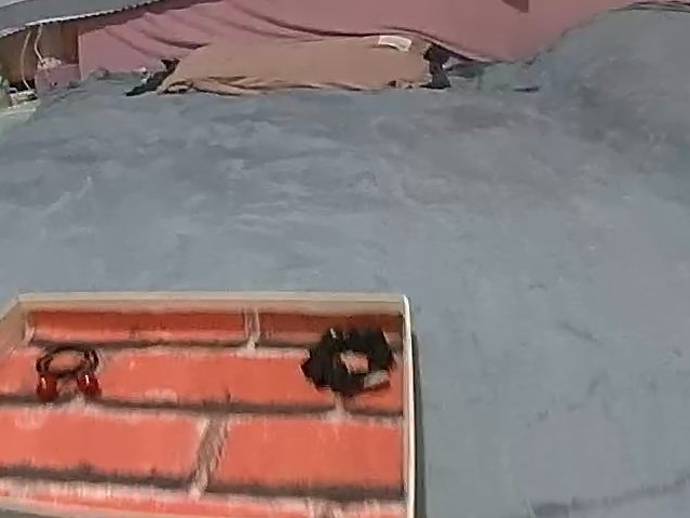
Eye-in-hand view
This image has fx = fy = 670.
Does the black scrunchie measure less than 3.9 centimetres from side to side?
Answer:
no
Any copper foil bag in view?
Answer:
no
